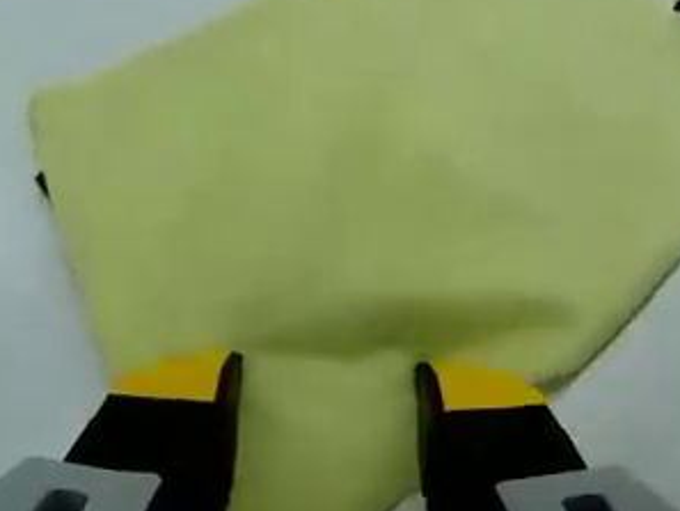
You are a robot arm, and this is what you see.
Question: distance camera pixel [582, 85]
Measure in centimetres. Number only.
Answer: 19.4

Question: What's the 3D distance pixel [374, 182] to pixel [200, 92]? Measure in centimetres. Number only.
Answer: 8.3

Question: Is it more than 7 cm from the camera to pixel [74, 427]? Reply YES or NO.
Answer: YES

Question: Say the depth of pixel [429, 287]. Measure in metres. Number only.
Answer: 0.142

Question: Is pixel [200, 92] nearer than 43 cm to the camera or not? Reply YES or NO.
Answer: YES

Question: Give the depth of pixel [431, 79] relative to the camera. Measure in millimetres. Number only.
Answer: 192

